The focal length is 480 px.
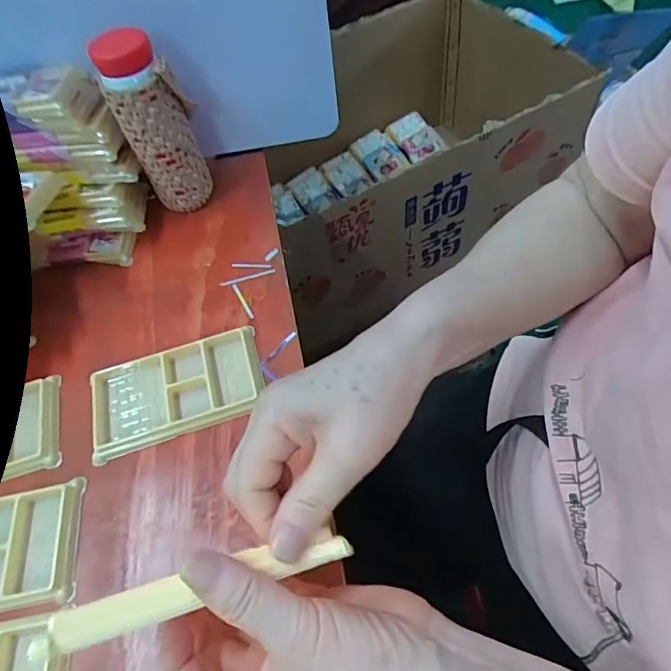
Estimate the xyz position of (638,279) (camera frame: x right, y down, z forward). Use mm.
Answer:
(205, -38, 322)

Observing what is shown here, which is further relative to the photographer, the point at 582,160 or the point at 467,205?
the point at 467,205

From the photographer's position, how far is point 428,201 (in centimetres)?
70.9

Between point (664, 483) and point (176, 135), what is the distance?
17.36 inches

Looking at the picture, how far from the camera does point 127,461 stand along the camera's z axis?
1.176 feet

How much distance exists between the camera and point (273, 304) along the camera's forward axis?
42.6 centimetres

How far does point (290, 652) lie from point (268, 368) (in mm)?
219

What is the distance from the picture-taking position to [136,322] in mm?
424

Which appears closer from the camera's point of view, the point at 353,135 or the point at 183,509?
the point at 183,509

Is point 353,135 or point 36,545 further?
point 353,135

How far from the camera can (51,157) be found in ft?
1.399

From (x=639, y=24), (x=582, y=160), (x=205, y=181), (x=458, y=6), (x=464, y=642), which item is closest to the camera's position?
(x=464, y=642)

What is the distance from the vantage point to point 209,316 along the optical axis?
418mm

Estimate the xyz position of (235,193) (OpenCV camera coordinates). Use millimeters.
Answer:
(-109, -154, 515)

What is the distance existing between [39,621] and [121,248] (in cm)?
31.3

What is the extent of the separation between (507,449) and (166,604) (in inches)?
10.79

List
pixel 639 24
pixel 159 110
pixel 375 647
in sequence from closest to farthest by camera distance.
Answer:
pixel 375 647
pixel 159 110
pixel 639 24

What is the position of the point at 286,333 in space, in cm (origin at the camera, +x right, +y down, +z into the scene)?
(-4.2, -0.2, 40.6)

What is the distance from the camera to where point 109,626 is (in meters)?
0.200

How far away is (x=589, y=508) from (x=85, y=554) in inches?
13.10

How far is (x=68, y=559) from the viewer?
0.322m

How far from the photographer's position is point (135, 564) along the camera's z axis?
1.058 feet

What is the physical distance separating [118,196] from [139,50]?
0.421 feet
